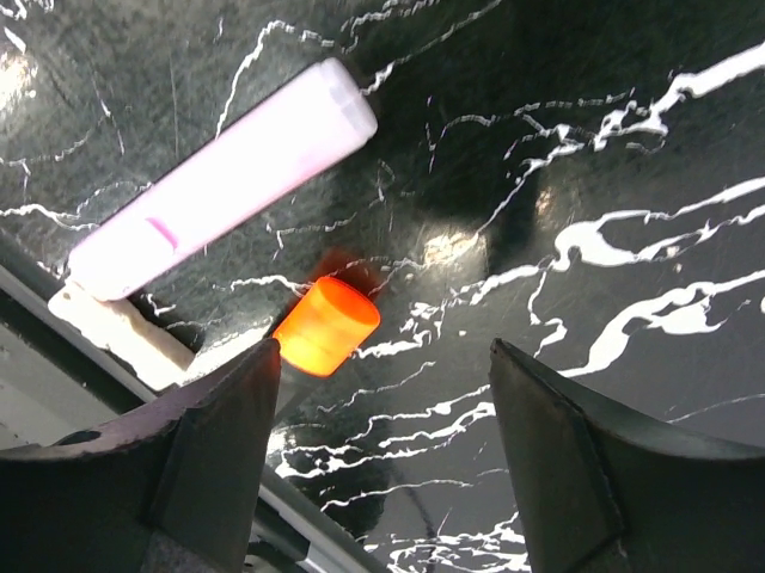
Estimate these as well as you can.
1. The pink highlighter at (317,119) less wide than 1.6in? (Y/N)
Y
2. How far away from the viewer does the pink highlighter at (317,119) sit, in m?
0.122m
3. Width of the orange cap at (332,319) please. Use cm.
2.5cm
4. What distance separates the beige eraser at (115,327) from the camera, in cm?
17.7cm
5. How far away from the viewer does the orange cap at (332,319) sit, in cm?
15.7cm
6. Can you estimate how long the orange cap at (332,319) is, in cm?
3.6cm
